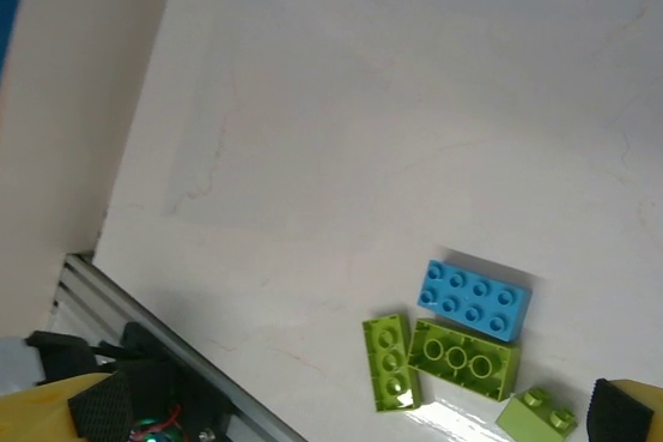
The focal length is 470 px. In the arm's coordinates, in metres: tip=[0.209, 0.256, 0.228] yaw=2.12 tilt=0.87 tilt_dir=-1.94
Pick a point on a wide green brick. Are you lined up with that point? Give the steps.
Wide green brick: at (464, 359)
Where the gripper would land, going straight down: (580, 348)
Error right in the picture ≈ -0.061 m
Error up in the picture ≈ -0.008 m
Picture right, in the arm's axes = (cos(yaw), sin(yaw)) = (cos(2.12), sin(2.12)) = (-0.522, 0.853)
Picture up, in the arm's axes = (-sin(yaw), cos(yaw)) = (-0.853, -0.522)
Move = error right × picture right + error up × picture up = -0.061 × (-0.522, 0.853) + (-0.008) × (-0.853, -0.522) = (0.039, -0.048) m
Goal = tip + move = (0.209, 0.256) + (0.039, -0.048) = (0.248, 0.208) m
Distance to move = √(0.039² + (-0.048)²) = 0.062 m
Lined up (within 0.02 m)? 0.062 ≥ 0.02, so no
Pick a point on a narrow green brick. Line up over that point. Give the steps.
Narrow green brick: at (390, 362)
Where the gripper would land, going straight down: (580, 348)
Error right in the picture ≈ -0.122 m
Error up in the picture ≈ -0.013 m
Picture right, in the arm's axes = (cos(yaw), sin(yaw)) = (cos(2.12), sin(2.12)) = (-0.522, 0.853)
Picture up, in the arm's axes = (-sin(yaw), cos(yaw)) = (-0.853, -0.522)
Move = error right × picture right + error up × picture up = -0.122 × (-0.522, 0.853) + (-0.013) × (-0.853, -0.522) = (0.075, -0.097) m
Goal = tip + move = (0.209, 0.256) + (0.075, -0.097) = (0.284, 0.159) m
Distance to move = √(0.075² + (-0.097)²) = 0.123 m
Lined up to begin with (within 0.02 m)? 0.123 ≥ 0.02, so no
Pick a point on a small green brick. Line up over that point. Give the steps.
Small green brick: at (536, 423)
Where the gripper would land, going straight down: (580, 348)
Error right in the picture ≈ -0.018 m
Error up in the picture ≈ -0.037 m
Picture right, in the arm's axes = (cos(yaw), sin(yaw)) = (cos(2.12), sin(2.12)) = (-0.522, 0.853)
Picture up, in the arm's axes = (-sin(yaw), cos(yaw)) = (-0.853, -0.522)
Move = error right × picture right + error up × picture up = -0.018 × (-0.522, 0.853) + (-0.037) × (-0.853, -0.522) = (0.041, 0.004) m
Goal = tip + move = (0.209, 0.256) + (0.041, 0.004) = (0.250, 0.260) m
Distance to move = √(0.041² + 0.004²) = 0.041 m
Lined up to begin with (within 0.02 m)? 0.041 ≥ 0.02, so no
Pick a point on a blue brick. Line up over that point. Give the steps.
Blue brick: at (475, 300)
Where the gripper would land, going straight down: (580, 348)
Error right in the picture ≈ -0.053 m
Error up in the picture ≈ 0.028 m
Picture right, in the arm's axes = (cos(yaw), sin(yaw)) = (cos(2.12), sin(2.12)) = (-0.522, 0.853)
Picture up, in the arm's axes = (-sin(yaw), cos(yaw)) = (-0.853, -0.522)
Move = error right × picture right + error up × picture up = -0.053 × (-0.522, 0.853) + 0.028 × (-0.853, -0.522) = (0.004, -0.060) m
Goal = tip + move = (0.209, 0.256) + (0.004, -0.060) = (0.213, 0.196) m
Distance to move = √(0.004² + (-0.060)²) = 0.060 m
Lined up to begin with (within 0.02 m)? 0.060 ≥ 0.02, so no
